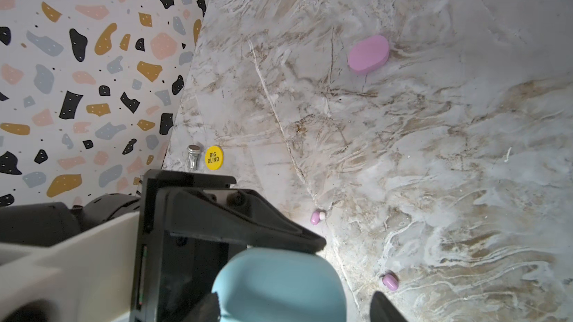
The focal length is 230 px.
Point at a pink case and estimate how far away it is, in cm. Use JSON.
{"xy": [367, 55], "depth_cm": 34.5}
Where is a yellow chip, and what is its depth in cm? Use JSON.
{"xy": [215, 153], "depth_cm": 50.4}
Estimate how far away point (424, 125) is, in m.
0.331
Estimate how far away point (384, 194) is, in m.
0.352
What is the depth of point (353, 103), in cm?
37.7
